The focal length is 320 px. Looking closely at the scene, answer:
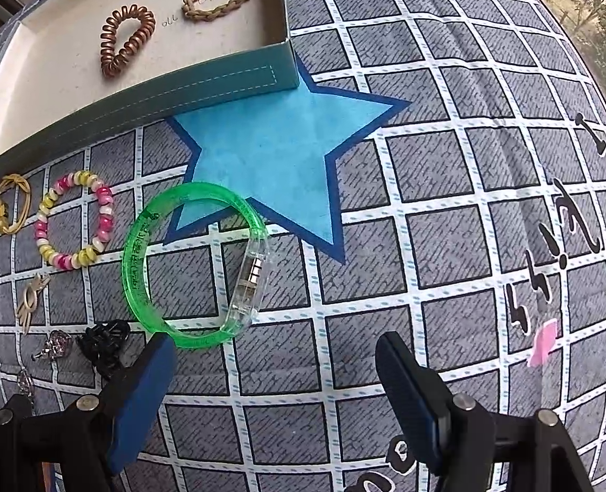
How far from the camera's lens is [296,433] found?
133 mm

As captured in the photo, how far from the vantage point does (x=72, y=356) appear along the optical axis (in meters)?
0.151

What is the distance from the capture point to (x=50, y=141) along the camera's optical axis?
0.148m

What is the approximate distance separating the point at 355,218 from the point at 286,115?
6.3cm

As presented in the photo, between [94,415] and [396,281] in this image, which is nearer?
[94,415]

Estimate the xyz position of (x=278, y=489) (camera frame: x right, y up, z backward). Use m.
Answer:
(-0.010, -0.123, -0.129)

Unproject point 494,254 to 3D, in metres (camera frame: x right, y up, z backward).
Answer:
(0.091, -0.004, -0.133)

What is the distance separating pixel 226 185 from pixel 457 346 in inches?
5.25

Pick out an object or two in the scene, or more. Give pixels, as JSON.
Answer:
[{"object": "green bracelet", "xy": [137, 263]}]

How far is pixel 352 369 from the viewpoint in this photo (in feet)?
0.441

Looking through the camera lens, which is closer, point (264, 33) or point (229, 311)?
point (229, 311)

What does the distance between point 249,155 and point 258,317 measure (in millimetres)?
78

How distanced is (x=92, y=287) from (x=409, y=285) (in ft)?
0.552

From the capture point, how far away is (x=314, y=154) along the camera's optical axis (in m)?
0.150

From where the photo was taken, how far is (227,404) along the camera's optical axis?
137 mm

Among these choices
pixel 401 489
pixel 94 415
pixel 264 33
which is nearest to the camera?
pixel 94 415

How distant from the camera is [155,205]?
0.480 feet

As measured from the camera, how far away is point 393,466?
12.5cm
